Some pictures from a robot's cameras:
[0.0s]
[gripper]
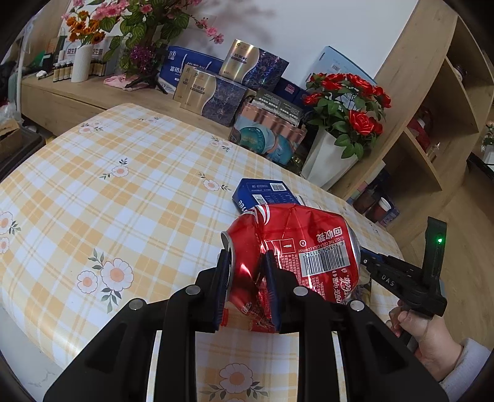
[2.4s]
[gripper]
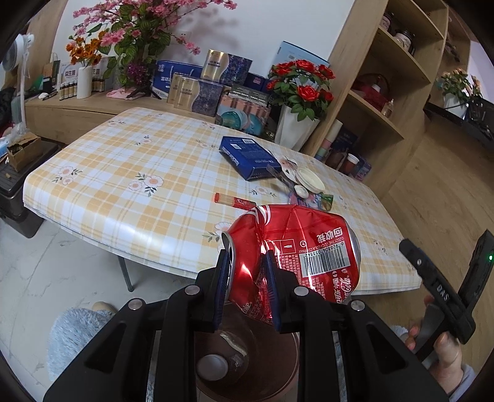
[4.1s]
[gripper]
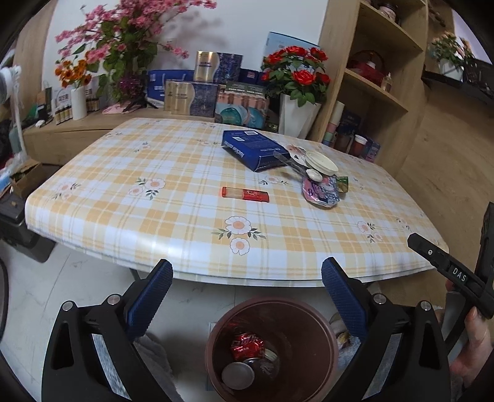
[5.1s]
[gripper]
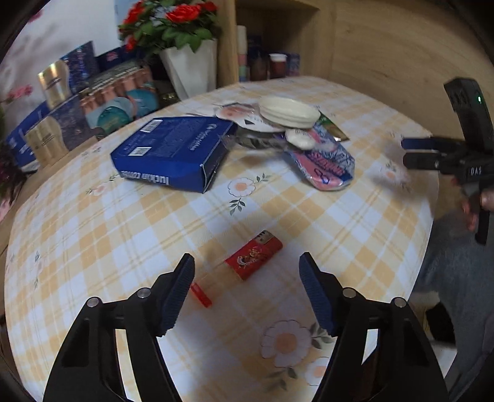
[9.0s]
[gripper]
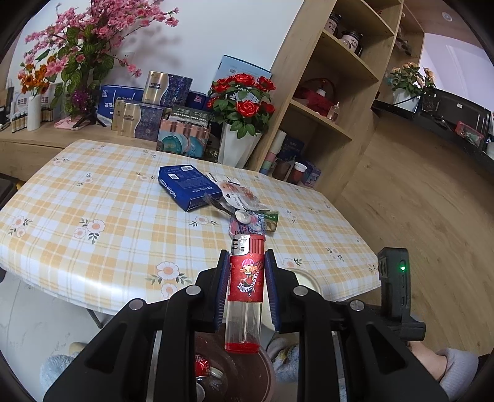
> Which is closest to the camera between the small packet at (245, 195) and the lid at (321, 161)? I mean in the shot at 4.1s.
small packet
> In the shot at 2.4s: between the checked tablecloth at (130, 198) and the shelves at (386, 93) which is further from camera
shelves
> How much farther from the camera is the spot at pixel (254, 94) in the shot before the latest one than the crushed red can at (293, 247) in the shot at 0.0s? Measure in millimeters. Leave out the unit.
309
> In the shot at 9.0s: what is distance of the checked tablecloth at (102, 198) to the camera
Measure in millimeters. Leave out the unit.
346
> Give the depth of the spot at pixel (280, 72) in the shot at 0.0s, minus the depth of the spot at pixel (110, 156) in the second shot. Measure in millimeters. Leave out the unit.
205
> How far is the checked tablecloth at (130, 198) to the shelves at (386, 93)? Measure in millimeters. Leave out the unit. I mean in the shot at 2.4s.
1300
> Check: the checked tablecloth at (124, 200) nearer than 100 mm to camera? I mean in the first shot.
nope
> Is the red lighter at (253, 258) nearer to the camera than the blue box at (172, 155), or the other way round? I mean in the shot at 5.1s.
red lighter
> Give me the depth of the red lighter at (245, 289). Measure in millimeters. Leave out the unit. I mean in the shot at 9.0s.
105
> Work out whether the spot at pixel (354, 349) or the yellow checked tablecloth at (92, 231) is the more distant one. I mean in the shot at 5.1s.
yellow checked tablecloth at (92, 231)
